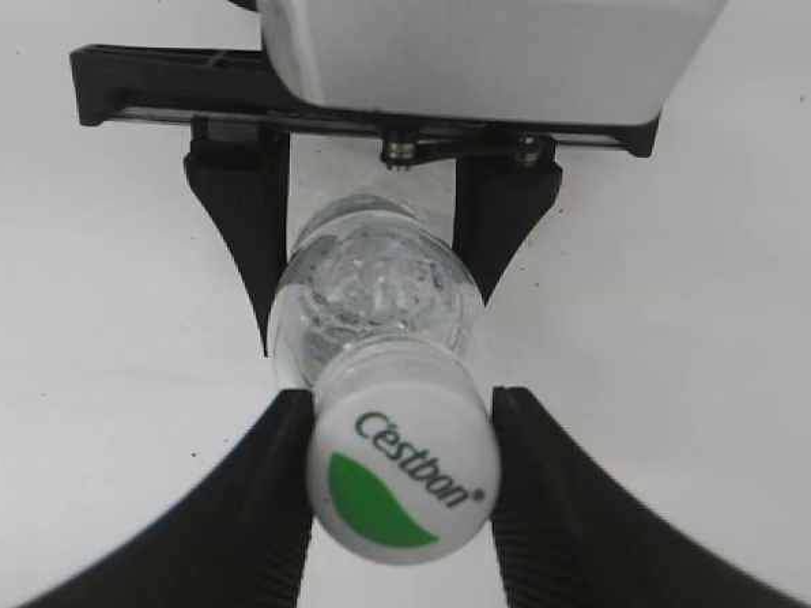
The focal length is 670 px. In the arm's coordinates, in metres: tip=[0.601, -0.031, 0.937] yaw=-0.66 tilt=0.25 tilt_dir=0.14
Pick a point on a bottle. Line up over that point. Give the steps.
Bottle: at (376, 306)
Spot straight below the gripper: (405, 441)
Gap right in the image: about 0.001 m
Gap up in the image: about 0.016 m
Image right, in the arm's axes = (cos(yaw), sin(yaw)) = (cos(-0.66), sin(-0.66)) = (0.790, -0.613)
Image up, in the arm's axes = (-sin(yaw), cos(yaw)) = (0.613, 0.790)
Move = gap right * image right + gap up * image up = 0.001 * (0.790, -0.613) + 0.016 * (0.613, 0.790) = (0.011, 0.012) m
Goal = tip + move = (0.601, -0.031) + (0.011, 0.012) = (0.612, -0.019) m
Length of the move = sqrt(0.011^2 + 0.012^2) = 0.016 m
Lined up to begin with (within 0.02 m)? 0.016 < 0.02, so yes
